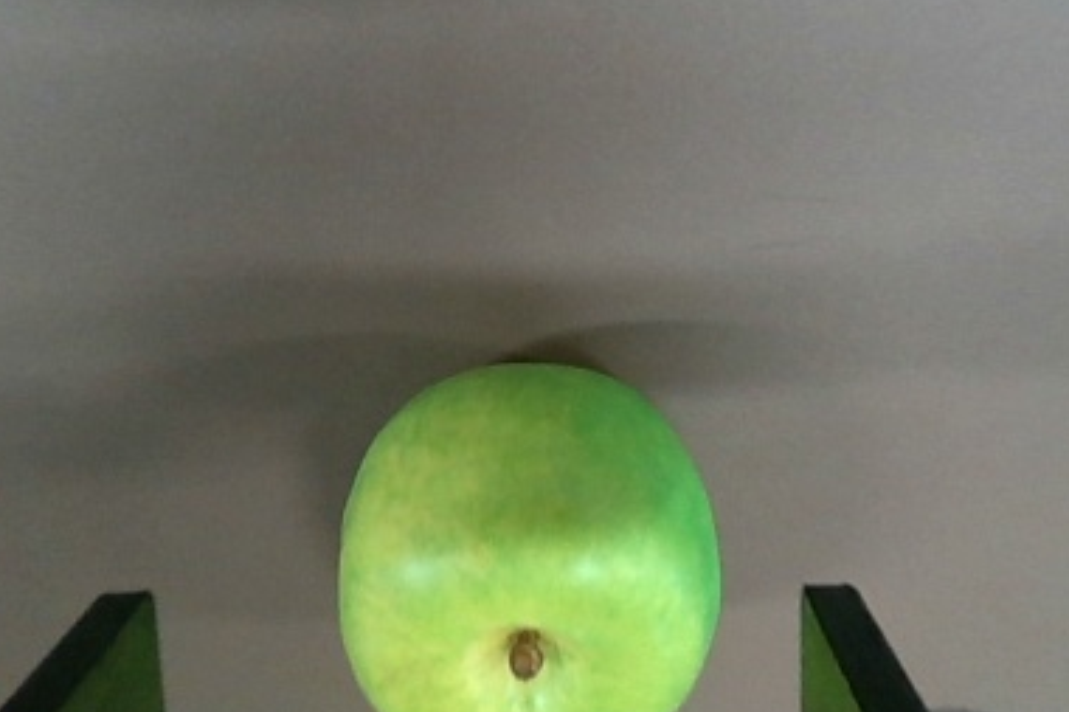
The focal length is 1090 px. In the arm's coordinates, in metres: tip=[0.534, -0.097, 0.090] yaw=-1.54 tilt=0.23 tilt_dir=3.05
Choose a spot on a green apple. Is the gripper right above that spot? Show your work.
Green apple: pixel (530, 552)
Going straight down, the gripper lands at: (508, 368)
Offset right in the image ≈ 0.006 m
Offset up in the image ≈ -0.019 m
Image right, in the arm's axes = (cos(yaw), sin(yaw)) = (cos(-1.54), sin(-1.54)) = (0.031, -1.000)
Image up, in the arm's axes = (-sin(yaw), cos(yaw)) = (1.000, 0.031)
Move = offset right × image right + offset up × image up = 0.006 × (0.031, -1.000) + (-0.019) × (1.000, 0.031) = (-0.019, -0.007) m
New position = tip + move = (0.534, -0.097) + (-0.019, -0.007) = (0.515, -0.104) m
Distance to move = √((-0.019)² + (-0.007)²) = 0.02025 m
Lined up (within 0.02 m)? 0.02025 ≥ 0.02, so no
